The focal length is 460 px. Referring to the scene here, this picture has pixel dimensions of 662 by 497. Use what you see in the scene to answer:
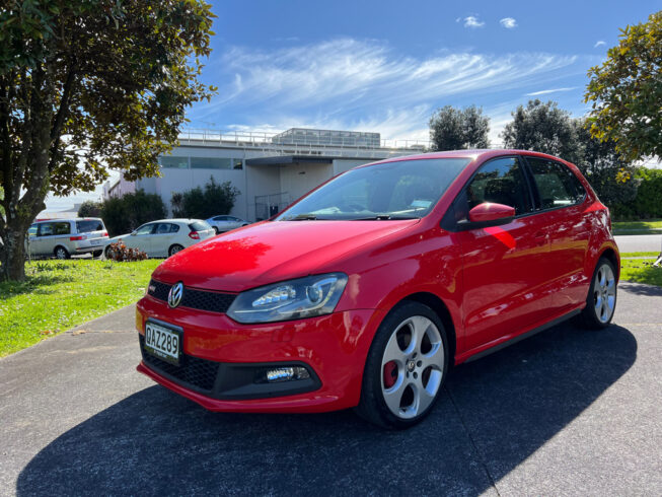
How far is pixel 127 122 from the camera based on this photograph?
10250 millimetres

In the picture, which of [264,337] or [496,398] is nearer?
[264,337]

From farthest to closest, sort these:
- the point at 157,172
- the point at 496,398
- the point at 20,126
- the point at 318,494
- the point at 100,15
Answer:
the point at 157,172 → the point at 20,126 → the point at 100,15 → the point at 496,398 → the point at 318,494

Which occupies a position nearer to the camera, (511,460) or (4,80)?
(511,460)

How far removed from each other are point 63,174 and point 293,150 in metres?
28.3

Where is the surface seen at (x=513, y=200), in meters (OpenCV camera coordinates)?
(1.39, -0.37, 3.51)

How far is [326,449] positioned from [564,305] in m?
2.49

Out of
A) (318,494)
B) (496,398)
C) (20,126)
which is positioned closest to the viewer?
(318,494)

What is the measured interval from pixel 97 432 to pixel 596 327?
4.31 metres

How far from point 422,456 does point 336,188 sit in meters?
2.26

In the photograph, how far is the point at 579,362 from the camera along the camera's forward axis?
3639mm

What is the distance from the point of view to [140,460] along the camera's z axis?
244 cm

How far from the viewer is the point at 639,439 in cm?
246

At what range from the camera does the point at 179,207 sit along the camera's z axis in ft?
114

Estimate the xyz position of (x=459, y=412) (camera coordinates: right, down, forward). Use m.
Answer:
(0.80, 1.01, 2.85)

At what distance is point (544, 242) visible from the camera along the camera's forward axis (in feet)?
11.7

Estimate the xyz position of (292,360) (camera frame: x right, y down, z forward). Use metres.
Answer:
(-0.19, 0.55, 2.27)

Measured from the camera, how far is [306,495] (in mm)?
2074

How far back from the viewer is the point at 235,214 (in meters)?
37.2

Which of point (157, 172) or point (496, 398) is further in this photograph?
point (157, 172)

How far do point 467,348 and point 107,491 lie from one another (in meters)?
2.16

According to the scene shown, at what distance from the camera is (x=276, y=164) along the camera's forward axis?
126 feet

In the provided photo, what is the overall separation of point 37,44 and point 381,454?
658 centimetres
